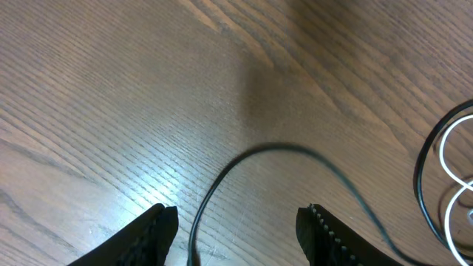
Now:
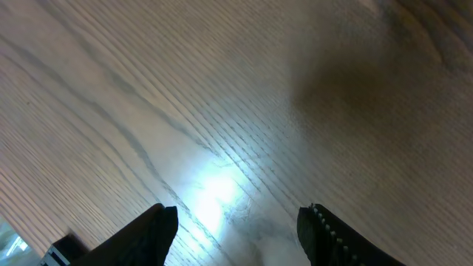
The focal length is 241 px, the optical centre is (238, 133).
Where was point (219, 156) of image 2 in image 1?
[96, 182]
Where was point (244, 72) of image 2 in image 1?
[105, 94]
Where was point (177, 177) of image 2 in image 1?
[53, 215]
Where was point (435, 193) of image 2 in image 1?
[293, 176]
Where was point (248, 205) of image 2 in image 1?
hidden
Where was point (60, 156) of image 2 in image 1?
out of view
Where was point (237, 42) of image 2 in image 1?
[93, 66]
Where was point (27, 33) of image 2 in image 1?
out of view
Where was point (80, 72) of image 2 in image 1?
out of view
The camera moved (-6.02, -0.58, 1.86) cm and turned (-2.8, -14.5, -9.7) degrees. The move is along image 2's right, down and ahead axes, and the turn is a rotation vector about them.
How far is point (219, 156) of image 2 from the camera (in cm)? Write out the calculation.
In image 1: (96, 182)
Lens distortion: small
With the camera's turn undone = (96, 182) rotated by (2.8, 14.5, 9.7) degrees = (165, 148)
Shift in x = 165 - 219 = -54 px
Pixels from centre = 165 - 238 = -73 px
Depth = (focal length × move right - pixels from centre × move ahead) / shift = (241 × (-6.02) - (-73) × 1.86) / (-54) = (-1450.82 - (-135.78)) / (-54) = -1315.04 / (-54) = 24.4 cm
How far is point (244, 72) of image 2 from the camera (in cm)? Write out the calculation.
In image 1: (105, 94)
Lens distortion: small
With the camera's turn undone = (105, 94) rotated by (2.8, 14.5, 9.7) degrees = (183, 71)
Shift in x = 183 - 244 = -61 px
Pixels from centre = 183 - 238 = -55 px
Depth = (focal length × move right - pixels from centre × move ahead) / shift = (241 × (-6.02) - (-55) × 1.86) / (-61) = (-1450.82 - (-102.3)) / (-61) = -1348.52 / (-61) = 22.1 cm
